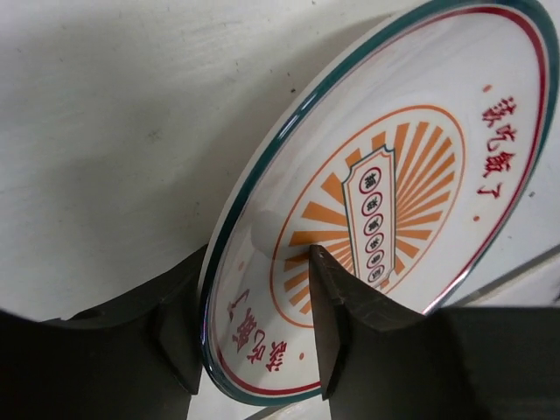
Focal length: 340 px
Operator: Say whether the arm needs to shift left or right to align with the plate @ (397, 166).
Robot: right
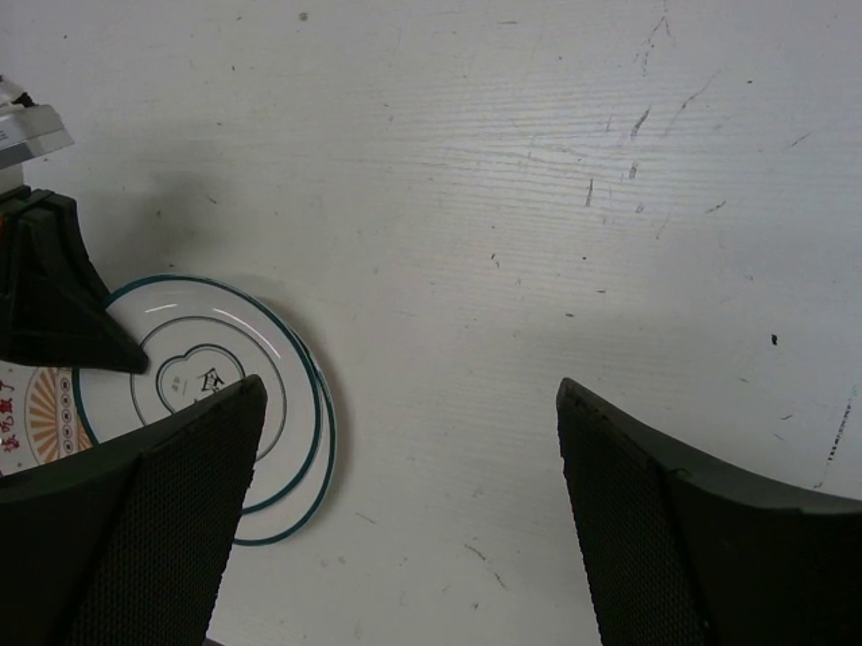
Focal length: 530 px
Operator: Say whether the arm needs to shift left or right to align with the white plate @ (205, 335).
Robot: left
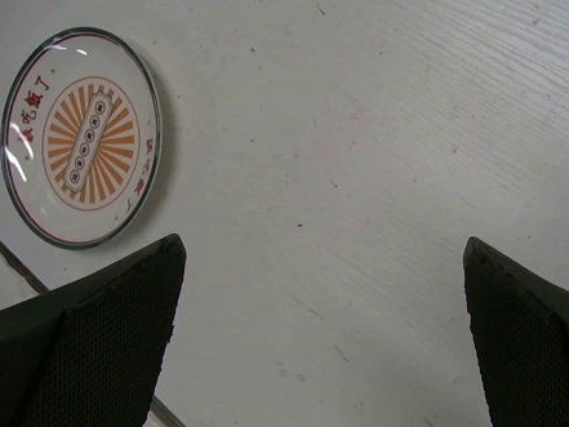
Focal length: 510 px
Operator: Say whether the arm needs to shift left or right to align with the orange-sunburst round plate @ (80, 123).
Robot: left
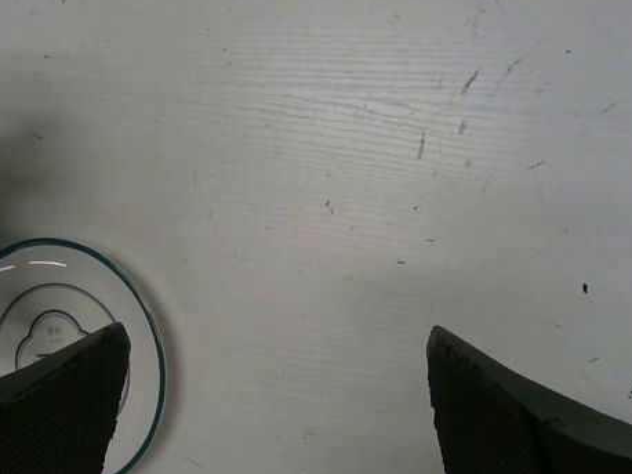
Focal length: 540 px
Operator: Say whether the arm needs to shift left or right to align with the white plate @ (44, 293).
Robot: left
